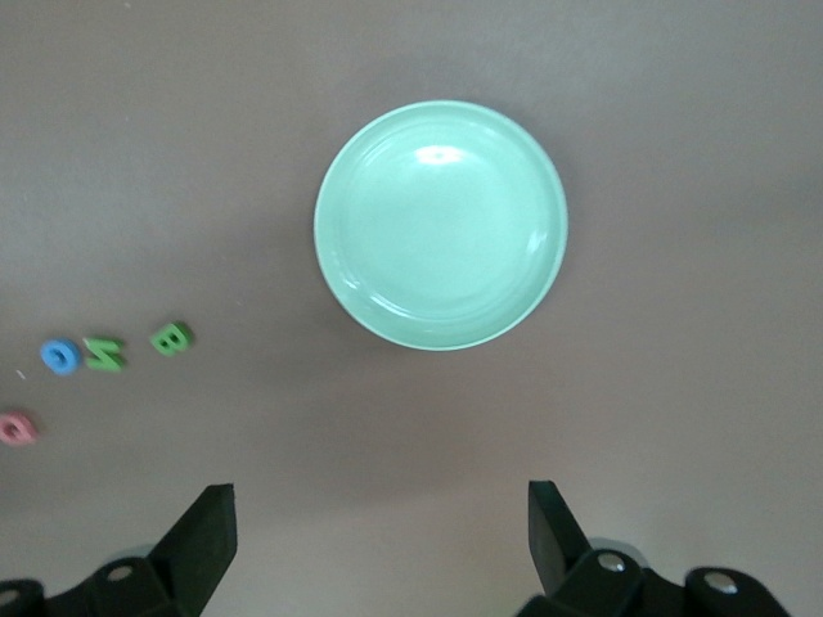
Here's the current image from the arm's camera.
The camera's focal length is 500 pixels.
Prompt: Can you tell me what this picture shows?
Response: A mint-green plate and a few small colourful letter-shaped pieces lie on a plain greyish surface, with two black gripper fingers reaching in from the bottom edge.

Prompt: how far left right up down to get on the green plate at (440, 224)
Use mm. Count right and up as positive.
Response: (35, 102)

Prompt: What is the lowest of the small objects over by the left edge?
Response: It's a small pink ring-shaped piece that looks like a letter.

